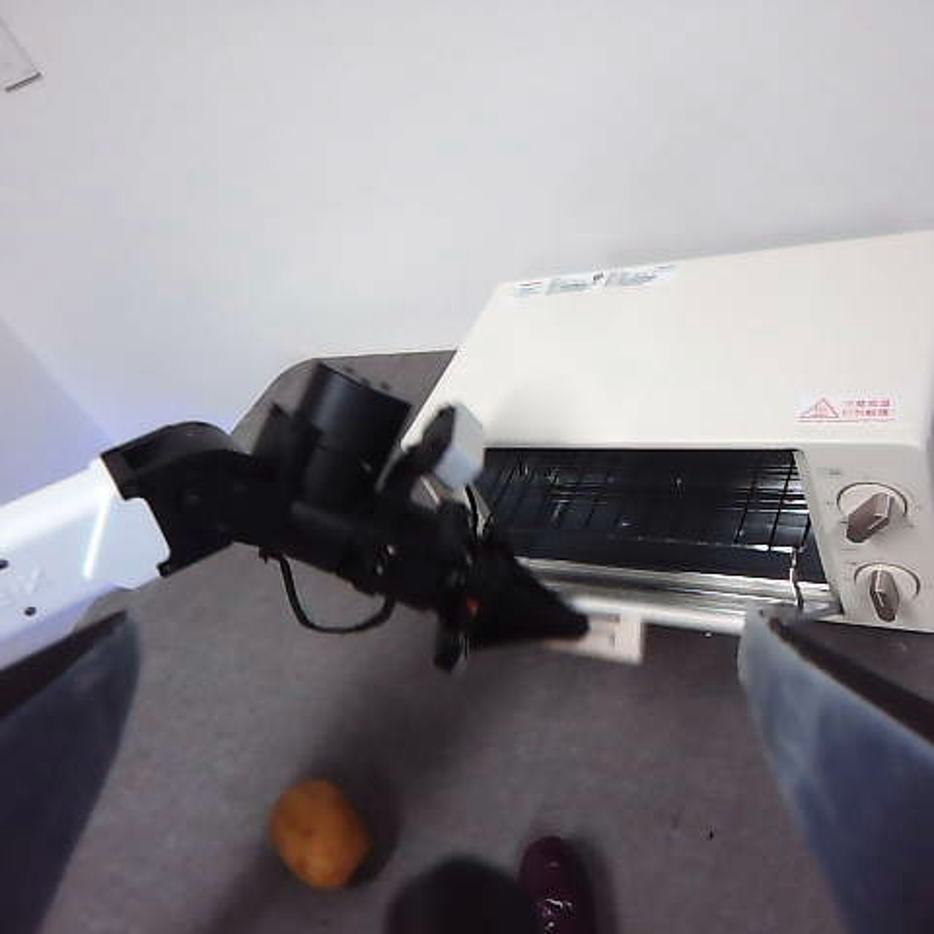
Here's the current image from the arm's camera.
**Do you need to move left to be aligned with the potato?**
Yes.

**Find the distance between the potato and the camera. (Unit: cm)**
6.9 centimeters.

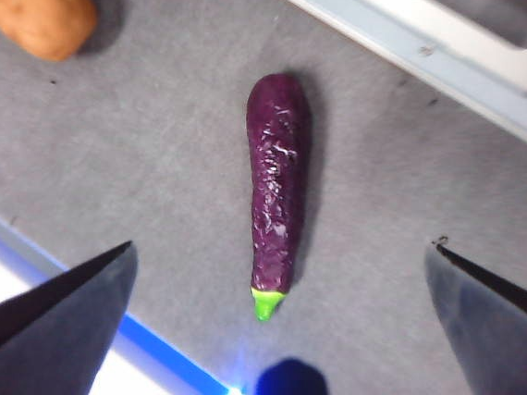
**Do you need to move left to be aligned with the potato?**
Yes.

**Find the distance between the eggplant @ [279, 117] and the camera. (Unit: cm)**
26.7 centimeters.

